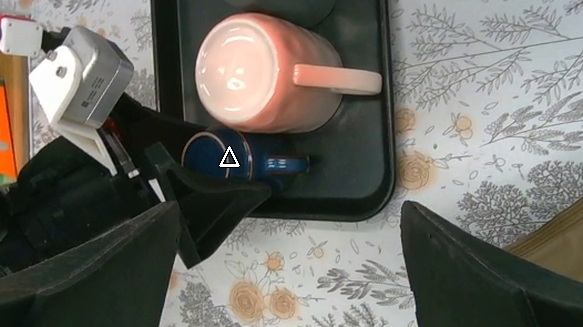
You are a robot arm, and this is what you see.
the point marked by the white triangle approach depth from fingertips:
5 inches
